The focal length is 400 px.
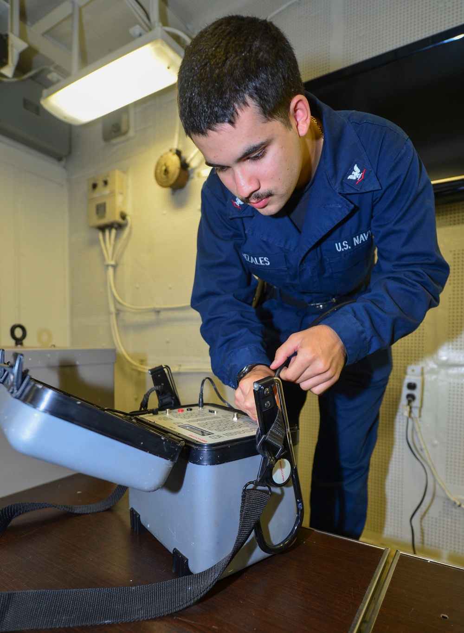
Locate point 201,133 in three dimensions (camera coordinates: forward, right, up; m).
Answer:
(0.67, -0.05, 0.31)

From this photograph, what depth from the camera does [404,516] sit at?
1456 mm

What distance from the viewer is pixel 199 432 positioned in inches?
24.0

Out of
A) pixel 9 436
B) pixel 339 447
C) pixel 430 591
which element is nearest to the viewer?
pixel 9 436

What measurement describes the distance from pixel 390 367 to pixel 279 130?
0.65 meters

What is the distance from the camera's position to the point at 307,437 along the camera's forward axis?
65.1 inches

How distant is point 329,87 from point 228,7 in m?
0.78

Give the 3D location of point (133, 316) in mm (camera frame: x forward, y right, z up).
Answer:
(2154, -532, 1)

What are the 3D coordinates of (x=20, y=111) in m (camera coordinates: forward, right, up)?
(2.08, -1.11, 1.07)

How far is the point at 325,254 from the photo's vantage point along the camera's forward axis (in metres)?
0.89

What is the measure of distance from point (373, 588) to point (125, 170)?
2204 mm

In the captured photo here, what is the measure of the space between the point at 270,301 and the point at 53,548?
2.36ft

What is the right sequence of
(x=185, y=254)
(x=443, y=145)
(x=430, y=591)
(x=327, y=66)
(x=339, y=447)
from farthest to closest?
(x=185, y=254)
(x=327, y=66)
(x=443, y=145)
(x=339, y=447)
(x=430, y=591)

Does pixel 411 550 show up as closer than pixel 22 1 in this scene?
Yes

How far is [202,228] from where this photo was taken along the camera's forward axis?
0.98 metres

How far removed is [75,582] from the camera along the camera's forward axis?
562 mm

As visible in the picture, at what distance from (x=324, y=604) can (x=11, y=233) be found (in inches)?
88.8

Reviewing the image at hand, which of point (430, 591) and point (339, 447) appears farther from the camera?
point (339, 447)

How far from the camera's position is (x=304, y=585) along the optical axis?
0.56 m

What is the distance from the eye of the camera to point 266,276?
0.97m

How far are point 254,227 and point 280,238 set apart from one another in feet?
0.21

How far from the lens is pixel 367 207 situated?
2.74 feet

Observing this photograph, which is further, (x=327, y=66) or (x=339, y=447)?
(x=327, y=66)
